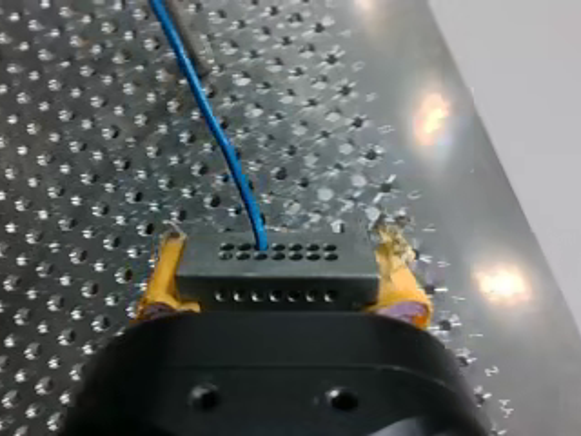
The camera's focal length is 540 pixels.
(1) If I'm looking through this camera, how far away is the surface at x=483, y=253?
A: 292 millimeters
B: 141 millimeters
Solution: A
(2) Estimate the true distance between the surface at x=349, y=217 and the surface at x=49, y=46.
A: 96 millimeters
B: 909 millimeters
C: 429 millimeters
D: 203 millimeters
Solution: D
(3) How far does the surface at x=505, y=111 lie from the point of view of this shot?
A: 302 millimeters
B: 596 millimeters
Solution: A
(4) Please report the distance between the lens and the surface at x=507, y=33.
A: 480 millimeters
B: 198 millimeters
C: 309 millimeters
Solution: C
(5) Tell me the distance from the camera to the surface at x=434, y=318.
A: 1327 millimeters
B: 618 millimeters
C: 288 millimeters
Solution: C
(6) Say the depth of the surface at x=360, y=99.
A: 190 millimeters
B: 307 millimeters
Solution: B
